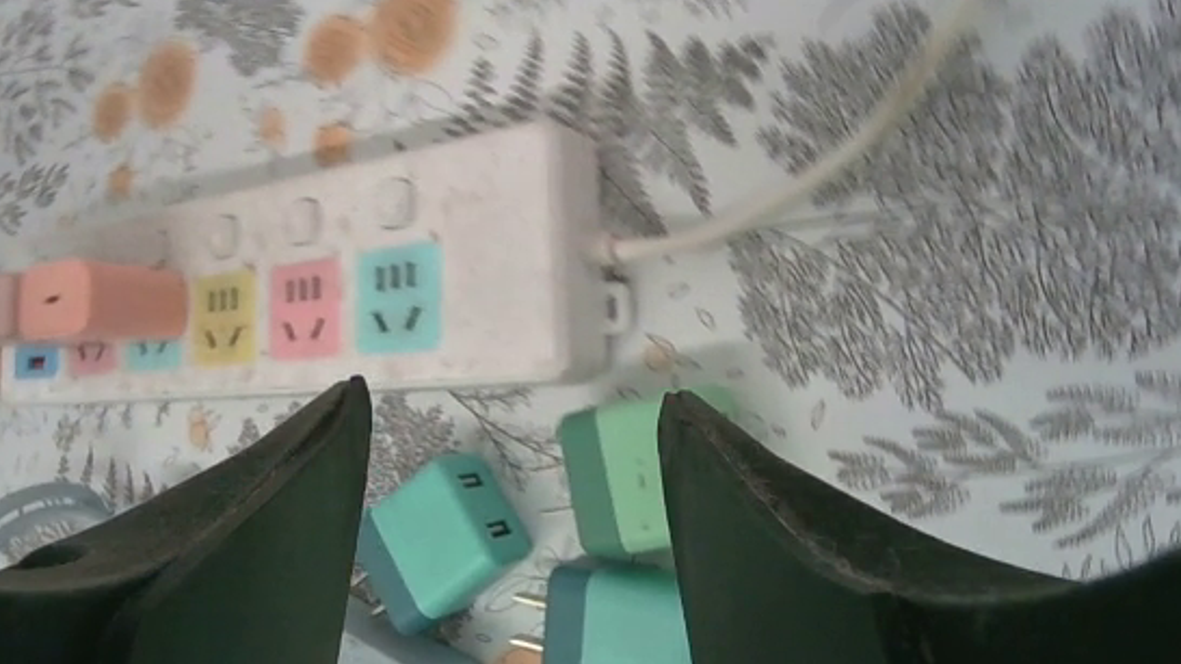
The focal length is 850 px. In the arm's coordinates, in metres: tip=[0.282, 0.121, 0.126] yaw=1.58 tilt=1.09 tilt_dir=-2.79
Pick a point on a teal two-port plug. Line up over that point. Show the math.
Teal two-port plug: at (444, 537)
Going straight down, the gripper lands at: (732, 406)
Gap right in the picture ~ -0.082 m
Gap up in the picture ~ -0.040 m
Picture right, in the arm's axes = (cos(yaw), sin(yaw)) = (cos(1.58), sin(1.58)) = (-0.009, 1.000)
Picture up, in the arm's axes = (-sin(yaw), cos(yaw)) = (-1.000, -0.009)
Move = gap right * picture right + gap up * picture up = -0.082 * (-0.009, 1.000) + (-0.040) * (-1.000, -0.009) = (0.041, -0.082) m
New position = tip + move = (0.282, 0.121) + (0.041, -0.082) = (0.323, 0.039) m
Distance to move = sqrt(0.041**2 + (-0.082)**2) = 0.092 m
Lined up before the move (within 0.02 m)? 0.092 >= 0.02, so no
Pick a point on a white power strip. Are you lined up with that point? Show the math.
White power strip: at (429, 267)
Going straight down, the gripper lands at: (732, 406)
Gap right in the picture ~ -0.086 m
Gap up in the picture ~ 0.043 m
Picture right, in the arm's axes = (cos(yaw), sin(yaw)) = (cos(1.58), sin(1.58)) = (-0.009, 1.000)
Picture up, in the arm's axes = (-sin(yaw), cos(yaw)) = (-1.000, -0.009)
Move = gap right * picture right + gap up * picture up = -0.086 * (-0.009, 1.000) + 0.043 * (-1.000, -0.009) = (-0.042, -0.086) m
New position = tip + move = (0.282, 0.121) + (-0.042, -0.086) = (0.240, 0.035) m
Distance to move = sqrt((-0.042)**2 + (-0.086)**2) = 0.096 m
Lined up (within 0.02 m)? 0.096 >= 0.02, so no
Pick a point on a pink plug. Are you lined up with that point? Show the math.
Pink plug: at (74, 301)
Going straight down, the gripper lands at: (732, 406)
Gap right in the picture ~ -0.209 m
Gap up in the picture ~ 0.035 m
Picture right, in the arm's axes = (cos(yaw), sin(yaw)) = (cos(1.58), sin(1.58)) = (-0.009, 1.000)
Picture up, in the arm's axes = (-sin(yaw), cos(yaw)) = (-1.000, -0.009)
Move = gap right * picture right + gap up * picture up = -0.209 * (-0.009, 1.000) + 0.035 * (-1.000, -0.009) = (-0.033, -0.209) m
New position = tip + move = (0.282, 0.121) + (-0.033, -0.209) = (0.249, -0.088) m
Distance to move = sqrt((-0.033)**2 + (-0.209)**2) = 0.212 m
Lined up (within 0.02 m)? 0.212 >= 0.02, so no
